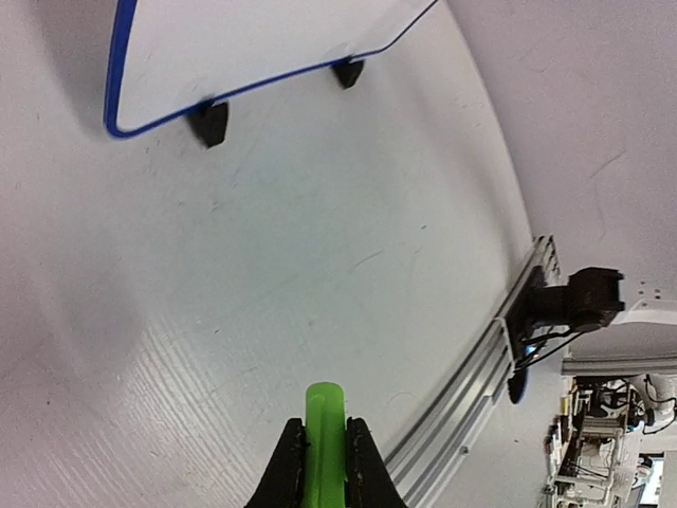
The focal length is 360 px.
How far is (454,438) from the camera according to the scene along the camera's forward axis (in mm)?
333

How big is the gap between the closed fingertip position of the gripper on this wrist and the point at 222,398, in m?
0.127

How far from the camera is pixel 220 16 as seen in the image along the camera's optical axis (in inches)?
5.07

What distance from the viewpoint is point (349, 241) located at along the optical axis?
0.934 ft

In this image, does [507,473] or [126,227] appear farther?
[507,473]

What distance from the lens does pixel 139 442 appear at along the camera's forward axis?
15.8 cm

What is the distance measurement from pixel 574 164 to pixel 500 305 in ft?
1.029

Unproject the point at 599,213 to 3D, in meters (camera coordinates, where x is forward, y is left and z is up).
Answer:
(0.533, -0.496, 0.063)

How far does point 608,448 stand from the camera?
154.6 centimetres

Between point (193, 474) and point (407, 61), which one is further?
point (407, 61)

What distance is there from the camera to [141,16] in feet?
0.315

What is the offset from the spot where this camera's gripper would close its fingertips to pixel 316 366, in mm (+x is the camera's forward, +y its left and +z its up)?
(152, 9, -33)

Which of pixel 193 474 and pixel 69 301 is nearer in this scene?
pixel 69 301

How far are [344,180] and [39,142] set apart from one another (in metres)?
0.222

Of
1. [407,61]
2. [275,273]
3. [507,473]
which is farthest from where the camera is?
[507,473]

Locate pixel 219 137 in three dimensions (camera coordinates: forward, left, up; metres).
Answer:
(0.208, 0.068, 0.068)

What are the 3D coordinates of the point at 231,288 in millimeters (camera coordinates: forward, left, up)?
(213, 60, -25)

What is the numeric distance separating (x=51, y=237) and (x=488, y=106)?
2.106ft

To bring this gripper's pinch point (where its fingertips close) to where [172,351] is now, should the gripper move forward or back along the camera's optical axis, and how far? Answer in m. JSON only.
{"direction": "forward", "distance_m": 0.089}

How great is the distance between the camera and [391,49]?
1.237 ft

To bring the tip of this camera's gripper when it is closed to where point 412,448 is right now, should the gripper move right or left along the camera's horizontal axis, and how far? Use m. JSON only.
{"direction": "right", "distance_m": 0.075}

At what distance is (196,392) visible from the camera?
0.613 ft

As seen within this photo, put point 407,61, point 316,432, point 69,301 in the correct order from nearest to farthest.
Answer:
point 316,432 → point 69,301 → point 407,61

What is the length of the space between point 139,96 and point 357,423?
15.9 cm

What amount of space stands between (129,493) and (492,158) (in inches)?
23.59

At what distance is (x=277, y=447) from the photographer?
2.97 inches

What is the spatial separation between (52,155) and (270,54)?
0.139 meters
